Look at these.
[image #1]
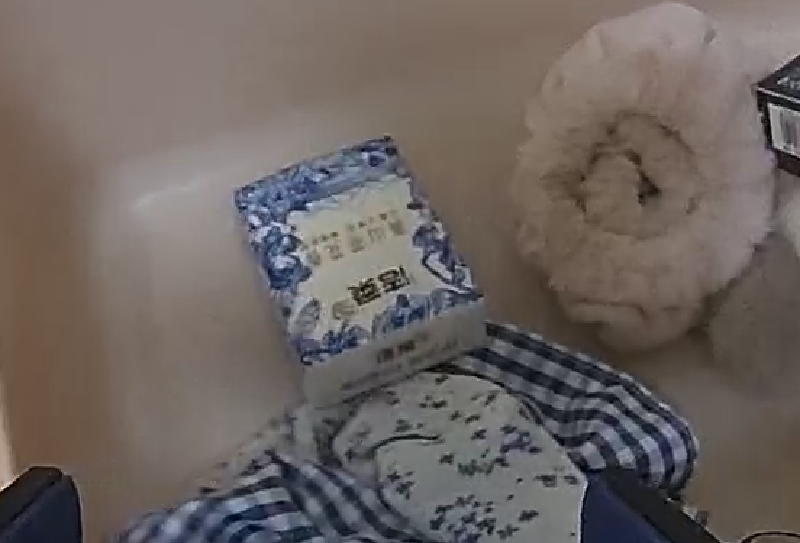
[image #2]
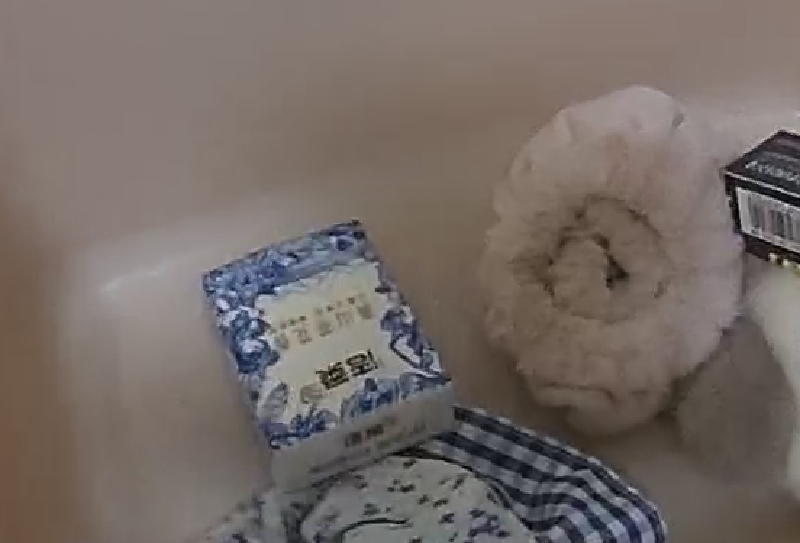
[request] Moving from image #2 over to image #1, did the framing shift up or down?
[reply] Down
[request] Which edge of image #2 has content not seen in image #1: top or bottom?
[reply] Top
